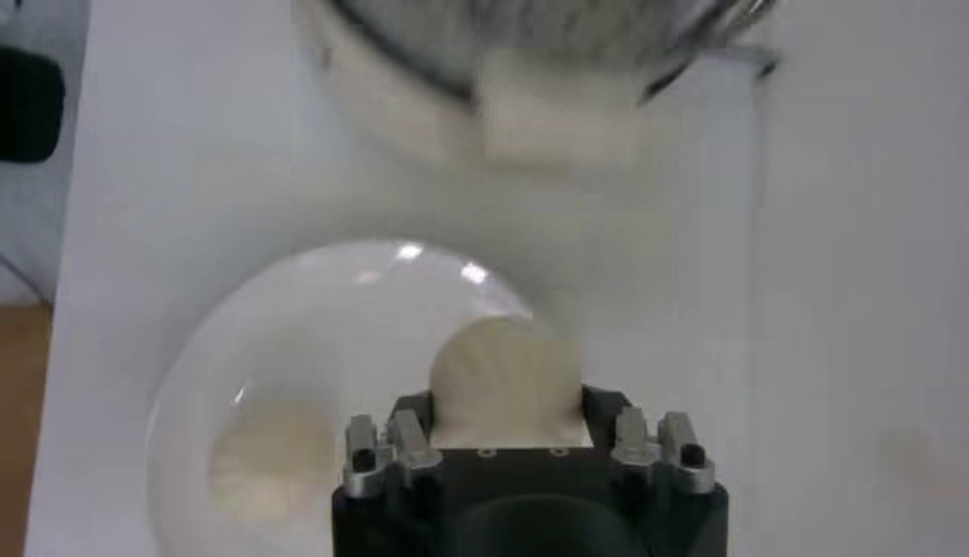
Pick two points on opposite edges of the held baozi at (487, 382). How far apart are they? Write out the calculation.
True size ≈ 6.8 cm
Edge pixels: (430, 384), (580, 381)
Size in the image = √((580 − 430)² + (384 − 381)²) = 150 px
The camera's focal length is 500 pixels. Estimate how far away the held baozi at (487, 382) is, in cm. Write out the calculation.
Depth = focal length × true size / size in the image = 500 × 6.8 / 150 = 22.7 cm
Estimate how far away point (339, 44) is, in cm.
30.1
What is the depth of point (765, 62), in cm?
52.5
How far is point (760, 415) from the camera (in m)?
0.503
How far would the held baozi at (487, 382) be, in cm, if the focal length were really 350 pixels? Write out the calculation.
Depth = focal length × true size / size in the image = 350 × 6.8 / 150 = 15.9 cm
